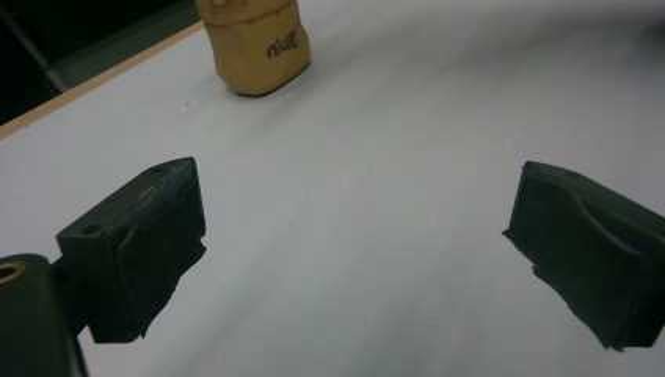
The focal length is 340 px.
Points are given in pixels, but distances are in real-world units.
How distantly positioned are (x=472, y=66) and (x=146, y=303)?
26.8 centimetres

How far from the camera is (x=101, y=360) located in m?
0.15

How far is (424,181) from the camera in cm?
18.8

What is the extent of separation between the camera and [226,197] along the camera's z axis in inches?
8.17

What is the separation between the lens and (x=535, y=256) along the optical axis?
0.08 metres

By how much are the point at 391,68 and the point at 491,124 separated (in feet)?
0.34

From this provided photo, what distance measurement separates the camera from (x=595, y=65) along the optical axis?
0.24m

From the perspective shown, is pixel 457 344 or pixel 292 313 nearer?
pixel 457 344

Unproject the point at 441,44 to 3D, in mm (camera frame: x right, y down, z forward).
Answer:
(96, -124, 294)

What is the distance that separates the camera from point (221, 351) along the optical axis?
0.460 ft

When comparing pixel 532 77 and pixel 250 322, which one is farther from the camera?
pixel 532 77

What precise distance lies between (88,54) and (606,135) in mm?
1763

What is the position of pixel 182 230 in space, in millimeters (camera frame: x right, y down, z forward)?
(-37, 11, 86)

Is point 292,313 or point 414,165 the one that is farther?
point 414,165

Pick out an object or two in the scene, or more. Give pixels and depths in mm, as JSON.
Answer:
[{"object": "tan plush toy", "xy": [254, 41], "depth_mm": 255}]

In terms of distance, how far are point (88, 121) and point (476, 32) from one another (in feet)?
1.20

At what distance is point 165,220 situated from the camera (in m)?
0.08

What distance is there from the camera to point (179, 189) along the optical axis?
85 mm
